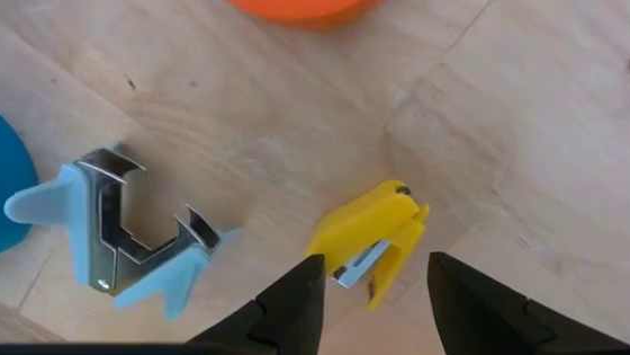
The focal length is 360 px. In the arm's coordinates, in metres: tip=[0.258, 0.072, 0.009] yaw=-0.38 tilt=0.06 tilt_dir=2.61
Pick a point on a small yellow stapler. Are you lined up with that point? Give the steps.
Small yellow stapler: pixel (369, 243)
Where the gripper would land: (374, 254)
Gap right in the picture ≈ -0.002 m
Gap up in the picture ≈ 0.006 m
Picture right, in the arm's axes = (cos(yaw), sin(yaw)) = (cos(-0.38), sin(-0.38)) = (0.929, -0.371)
Picture up, in the arm's axes = (-sin(yaw), cos(yaw)) = (0.371, 0.929)
Move = gap right × picture right + gap up × picture up = -0.002 × (0.929, -0.371) + 0.006 × (0.371, 0.929) = (0.000, 0.006) m
New position = tip + move = (0.258, 0.072) + (0.000, 0.006) = (0.258, 0.078) m
Distance to move = √(0.000² + 0.006²) = 0.006 m
Lined up (within 0.02 m)? 0.006 < 0.02, so yes
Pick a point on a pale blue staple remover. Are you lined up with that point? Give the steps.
Pale blue staple remover: pixel (119, 230)
Where the gripper would land: (374, 254)
Gap right in the picture ≈ -0.081 m
Gap up in the picture ≈ 0.008 m
Picture right, in the arm's axes = (cos(yaw), sin(yaw)) = (cos(-0.38), sin(-0.38)) = (0.929, -0.371)
Picture up, in the arm's axes = (-sin(yaw), cos(yaw)) = (0.371, 0.929)
Move = gap right × picture right + gap up × picture up = -0.081 × (0.929, -0.371) + 0.008 × (0.371, 0.929) = (-0.072, 0.037) m
New position = tip + move = (0.258, 0.072) + (-0.072, 0.037) = (0.186, 0.109) m
Distance to move = √((-0.072)² + 0.037²) = 0.081 m
Lined up (within 0.02 m)? 0.081 ≥ 0.02, so no
